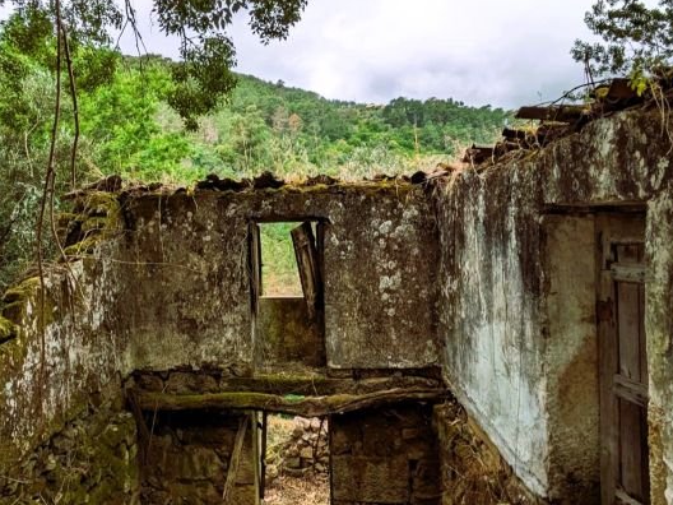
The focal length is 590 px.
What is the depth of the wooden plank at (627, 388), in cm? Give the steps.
Opposite edges: (612, 382), (647, 396)
True size ≈ 17.0 cm
Size in pixels = √((647 − 612)² + (396 − 382)²) = 38 px
Depth = focal length × true size ÷ size in pixels = 590 × 17.0 ÷ 38 = 263.9 cm
